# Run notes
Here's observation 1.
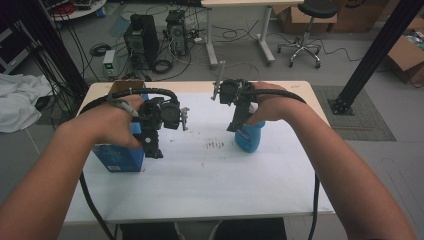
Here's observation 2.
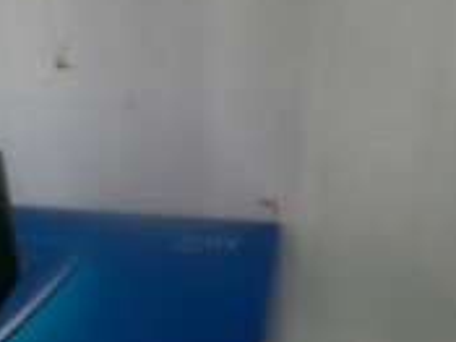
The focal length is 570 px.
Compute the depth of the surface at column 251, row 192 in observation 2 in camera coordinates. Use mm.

312

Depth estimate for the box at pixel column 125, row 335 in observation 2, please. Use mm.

225

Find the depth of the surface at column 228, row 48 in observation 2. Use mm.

285

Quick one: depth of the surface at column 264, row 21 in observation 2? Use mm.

278

